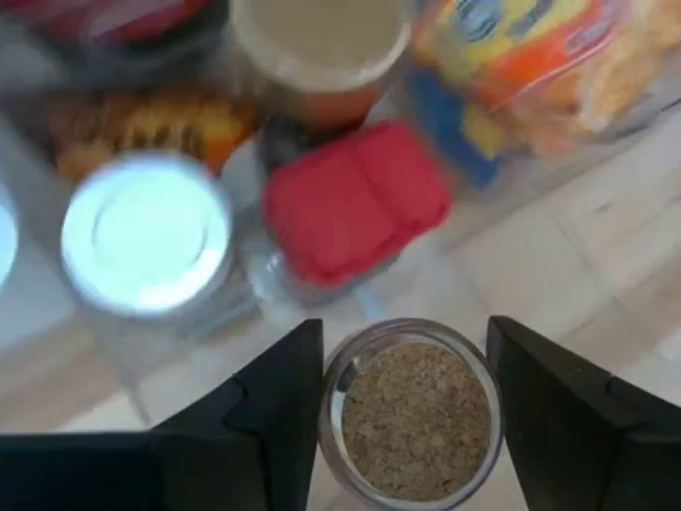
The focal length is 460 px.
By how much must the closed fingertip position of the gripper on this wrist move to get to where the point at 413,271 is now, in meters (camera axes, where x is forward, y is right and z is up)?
(0.149, 0.024, 0.011)

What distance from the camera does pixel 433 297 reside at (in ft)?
0.84

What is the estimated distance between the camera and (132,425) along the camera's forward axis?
0.736 feet

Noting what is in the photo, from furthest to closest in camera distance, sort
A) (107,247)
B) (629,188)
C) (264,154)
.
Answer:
(629,188) → (264,154) → (107,247)

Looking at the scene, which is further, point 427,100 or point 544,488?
point 427,100

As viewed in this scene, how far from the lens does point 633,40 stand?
0.690 feet

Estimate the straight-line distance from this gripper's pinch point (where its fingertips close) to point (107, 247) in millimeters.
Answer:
87

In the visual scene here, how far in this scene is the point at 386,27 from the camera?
15.6 centimetres

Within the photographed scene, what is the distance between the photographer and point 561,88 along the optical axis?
0.22 metres

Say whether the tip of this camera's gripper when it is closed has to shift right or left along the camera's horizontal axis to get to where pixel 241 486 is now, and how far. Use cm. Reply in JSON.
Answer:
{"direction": "left", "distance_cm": 2.8}

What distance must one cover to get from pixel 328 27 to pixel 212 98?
48mm

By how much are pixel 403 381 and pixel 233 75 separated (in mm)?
119

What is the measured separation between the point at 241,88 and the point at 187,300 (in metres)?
0.07

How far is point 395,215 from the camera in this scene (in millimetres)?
172

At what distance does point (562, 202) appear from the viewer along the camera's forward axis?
0.28 metres

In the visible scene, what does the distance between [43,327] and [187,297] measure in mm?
139

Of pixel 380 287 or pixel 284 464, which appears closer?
pixel 284 464

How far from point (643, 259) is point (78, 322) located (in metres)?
0.33

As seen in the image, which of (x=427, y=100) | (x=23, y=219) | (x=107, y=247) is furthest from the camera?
(x=427, y=100)

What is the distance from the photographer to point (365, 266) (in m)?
0.17

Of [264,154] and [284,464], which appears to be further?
[264,154]

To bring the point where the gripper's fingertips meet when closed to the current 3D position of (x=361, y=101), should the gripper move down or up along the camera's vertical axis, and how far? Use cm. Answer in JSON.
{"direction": "up", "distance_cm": 7.4}

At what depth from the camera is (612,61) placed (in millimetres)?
212

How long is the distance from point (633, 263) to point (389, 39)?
22.2 centimetres

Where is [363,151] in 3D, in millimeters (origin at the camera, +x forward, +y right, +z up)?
(175, 9, 40)

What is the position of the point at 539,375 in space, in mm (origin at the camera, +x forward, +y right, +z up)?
(76, 34, -20)

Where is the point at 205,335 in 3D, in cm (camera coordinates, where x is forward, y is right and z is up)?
(23.3, -6.7, -4.0)
